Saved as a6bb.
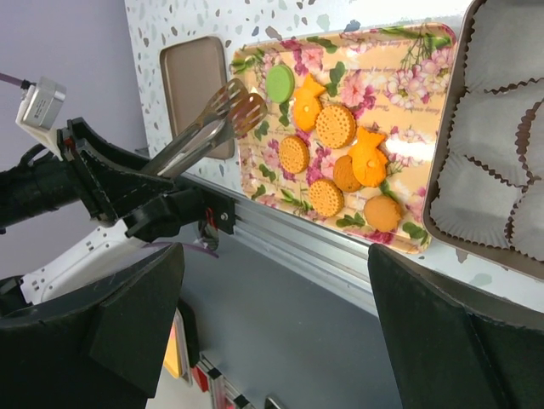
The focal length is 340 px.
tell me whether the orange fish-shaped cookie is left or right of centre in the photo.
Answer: right
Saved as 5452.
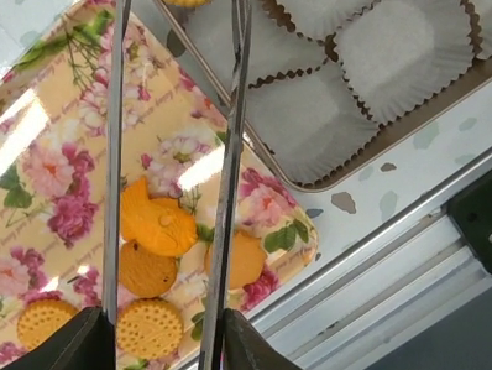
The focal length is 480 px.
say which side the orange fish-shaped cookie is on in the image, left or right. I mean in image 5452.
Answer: left
